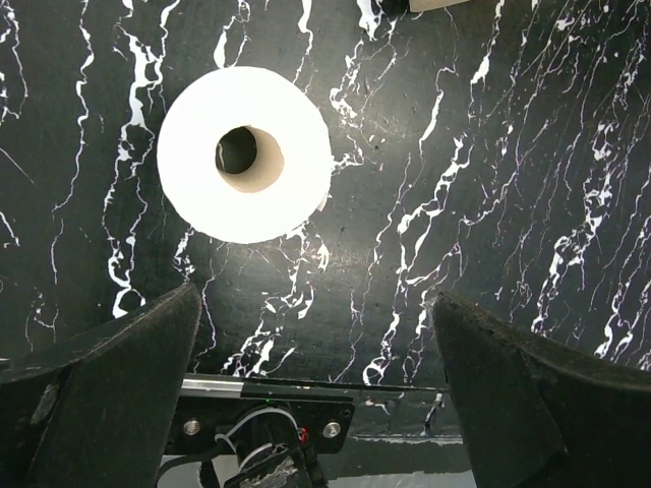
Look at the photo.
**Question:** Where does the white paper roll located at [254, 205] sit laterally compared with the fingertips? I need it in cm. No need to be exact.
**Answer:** Measured sideways from the fingers, the position of the white paper roll located at [254, 205] is 4 cm to the left.

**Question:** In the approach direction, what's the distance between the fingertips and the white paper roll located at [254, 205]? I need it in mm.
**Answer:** For the fingertips to be even with the white paper roll located at [254, 205], the arm must advance 96 mm.

